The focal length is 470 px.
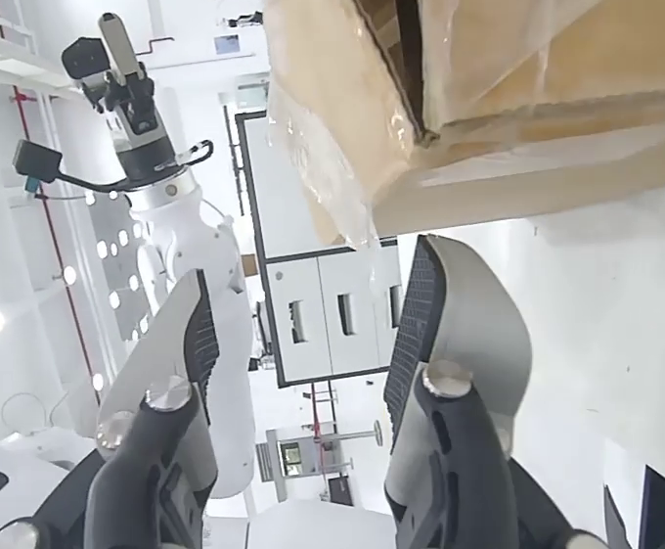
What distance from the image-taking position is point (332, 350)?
1.258m

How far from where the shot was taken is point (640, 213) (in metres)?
0.272

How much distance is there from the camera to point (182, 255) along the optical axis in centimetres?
49.6

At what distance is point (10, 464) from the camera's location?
0.480 meters
